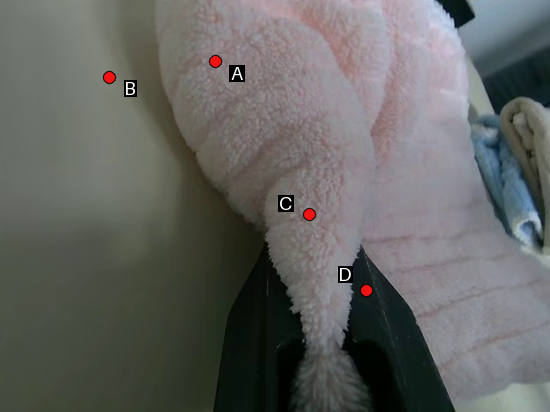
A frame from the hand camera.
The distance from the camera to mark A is 2.9 inches.
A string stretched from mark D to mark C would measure 0.7 inches.
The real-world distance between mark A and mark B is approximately 1.2 inches.
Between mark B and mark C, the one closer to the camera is mark C.
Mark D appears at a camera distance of 2.5 inches.
